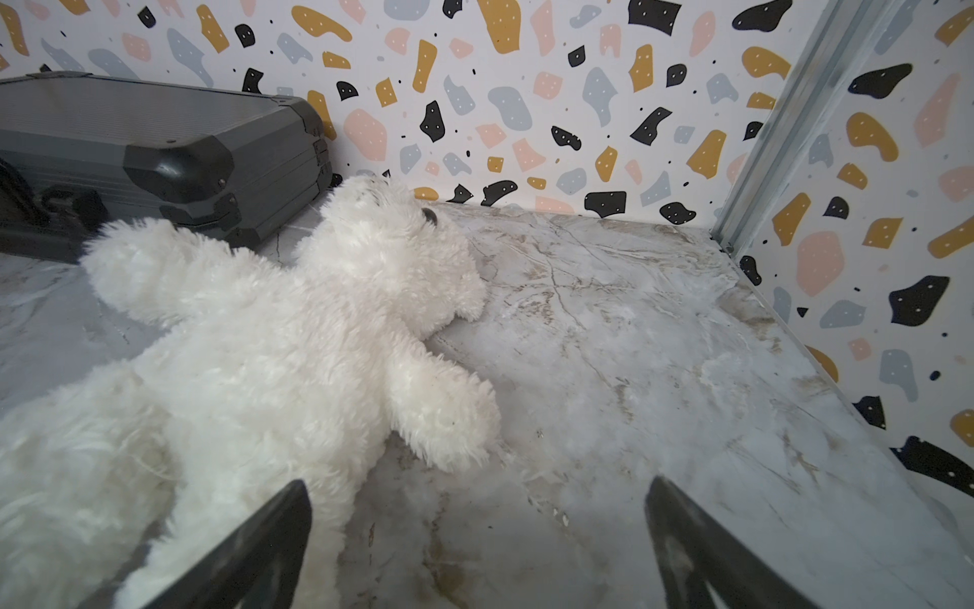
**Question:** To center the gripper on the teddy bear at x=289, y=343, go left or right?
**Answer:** left

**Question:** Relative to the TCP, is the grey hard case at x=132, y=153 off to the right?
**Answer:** no

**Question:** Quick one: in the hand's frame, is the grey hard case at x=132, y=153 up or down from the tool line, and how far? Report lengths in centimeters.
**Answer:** 6.5 centimeters up

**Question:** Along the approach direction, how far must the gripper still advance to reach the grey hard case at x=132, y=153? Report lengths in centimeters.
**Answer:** 21.3 centimeters

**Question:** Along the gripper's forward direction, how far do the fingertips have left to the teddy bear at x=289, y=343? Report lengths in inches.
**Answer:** 2.7 inches

